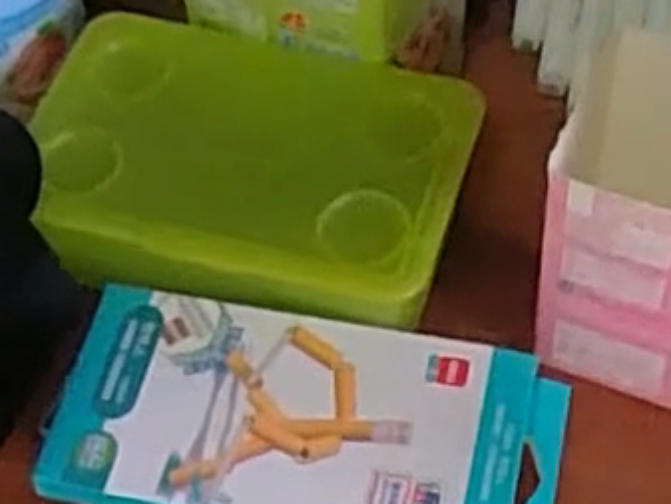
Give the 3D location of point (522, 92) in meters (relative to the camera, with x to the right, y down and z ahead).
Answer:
(0.086, -0.074, 0.588)

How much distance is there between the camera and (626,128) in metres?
0.436

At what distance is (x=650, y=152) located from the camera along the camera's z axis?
43.4 cm

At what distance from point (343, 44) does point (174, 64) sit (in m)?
0.072

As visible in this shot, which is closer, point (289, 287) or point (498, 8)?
point (289, 287)

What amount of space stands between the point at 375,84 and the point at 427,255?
0.272 feet

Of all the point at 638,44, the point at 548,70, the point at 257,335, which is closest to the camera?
the point at 638,44

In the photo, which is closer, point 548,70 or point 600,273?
point 600,273

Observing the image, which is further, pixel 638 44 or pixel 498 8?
pixel 498 8

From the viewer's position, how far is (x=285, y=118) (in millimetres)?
499

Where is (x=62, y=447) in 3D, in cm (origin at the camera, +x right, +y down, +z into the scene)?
(-9.8, 7.0, 46.6)

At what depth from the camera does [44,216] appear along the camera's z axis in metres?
0.486

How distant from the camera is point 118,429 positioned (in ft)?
1.520

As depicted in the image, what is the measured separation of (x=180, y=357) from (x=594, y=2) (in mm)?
285

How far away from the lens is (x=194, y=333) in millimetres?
485

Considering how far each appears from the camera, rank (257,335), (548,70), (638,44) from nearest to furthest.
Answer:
(638,44) < (257,335) < (548,70)

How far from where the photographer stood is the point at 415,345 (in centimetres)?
47.5

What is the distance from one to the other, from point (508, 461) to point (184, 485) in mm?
113

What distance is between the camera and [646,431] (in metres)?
0.497

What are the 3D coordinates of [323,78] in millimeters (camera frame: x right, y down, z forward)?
(-5, -69, 507)

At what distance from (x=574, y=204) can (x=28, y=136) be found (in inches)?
8.52

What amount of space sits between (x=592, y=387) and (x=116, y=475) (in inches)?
7.37

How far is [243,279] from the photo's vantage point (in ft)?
1.550
